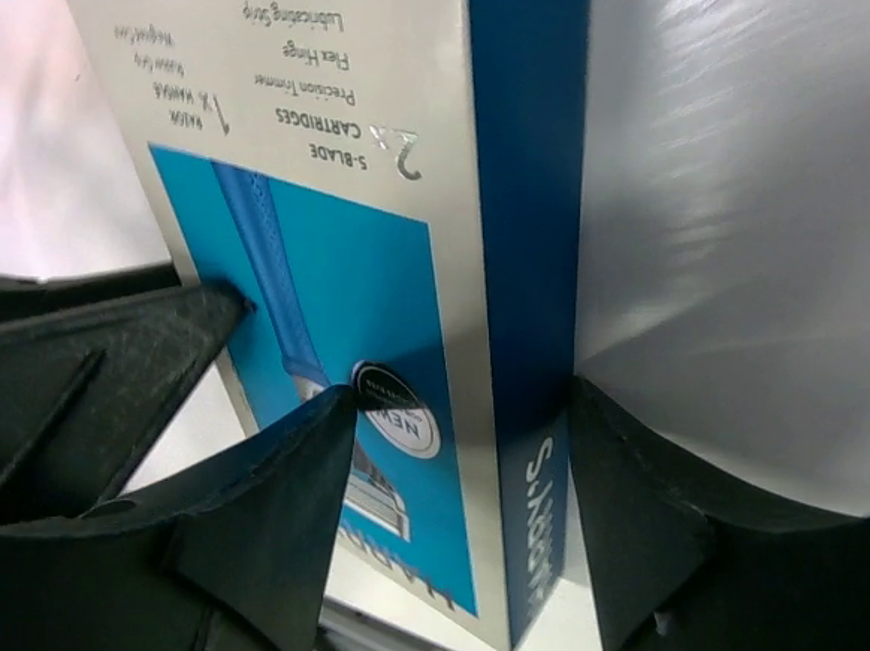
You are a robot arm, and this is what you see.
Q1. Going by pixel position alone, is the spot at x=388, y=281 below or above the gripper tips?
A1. above

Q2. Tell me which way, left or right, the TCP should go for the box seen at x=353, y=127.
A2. left

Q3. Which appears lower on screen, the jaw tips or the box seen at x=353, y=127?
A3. the jaw tips

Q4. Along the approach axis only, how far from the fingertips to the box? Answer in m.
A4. 0.005

